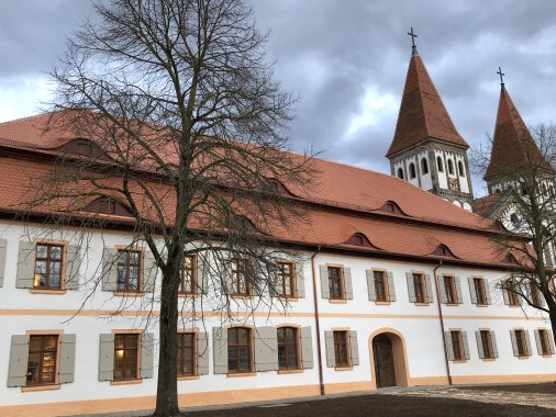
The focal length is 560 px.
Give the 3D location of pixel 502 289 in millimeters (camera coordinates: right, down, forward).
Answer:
(9600, 3451, 24281)

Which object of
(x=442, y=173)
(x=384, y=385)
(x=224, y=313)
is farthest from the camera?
(x=442, y=173)

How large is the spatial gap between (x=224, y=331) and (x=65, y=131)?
349 inches

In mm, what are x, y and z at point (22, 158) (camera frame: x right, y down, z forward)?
(-7436, -1455, 16210)

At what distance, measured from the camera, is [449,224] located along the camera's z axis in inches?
1071

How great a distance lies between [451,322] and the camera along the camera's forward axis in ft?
80.4

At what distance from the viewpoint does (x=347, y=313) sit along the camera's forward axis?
2130cm

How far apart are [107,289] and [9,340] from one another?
9.54 ft

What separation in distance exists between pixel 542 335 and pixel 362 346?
1228cm

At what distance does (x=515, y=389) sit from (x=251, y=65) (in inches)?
592

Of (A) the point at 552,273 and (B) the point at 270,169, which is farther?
(A) the point at 552,273

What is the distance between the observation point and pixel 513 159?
23.8 meters

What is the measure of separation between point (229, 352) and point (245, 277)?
25.7 feet

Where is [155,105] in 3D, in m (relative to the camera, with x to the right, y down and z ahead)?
(-2.59, -2.17, 11.84)

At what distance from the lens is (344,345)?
69.0 feet

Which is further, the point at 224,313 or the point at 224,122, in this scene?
the point at 224,313

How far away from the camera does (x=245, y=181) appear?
11.5m

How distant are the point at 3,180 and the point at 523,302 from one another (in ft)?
79.1

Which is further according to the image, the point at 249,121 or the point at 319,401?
the point at 319,401

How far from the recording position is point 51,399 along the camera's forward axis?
14.6m

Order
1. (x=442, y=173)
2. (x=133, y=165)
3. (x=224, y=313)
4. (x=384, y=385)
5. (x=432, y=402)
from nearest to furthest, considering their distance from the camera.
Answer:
(x=133, y=165) < (x=432, y=402) < (x=224, y=313) < (x=384, y=385) < (x=442, y=173)

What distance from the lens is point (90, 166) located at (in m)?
12.3

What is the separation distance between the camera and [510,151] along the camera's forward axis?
2548 cm
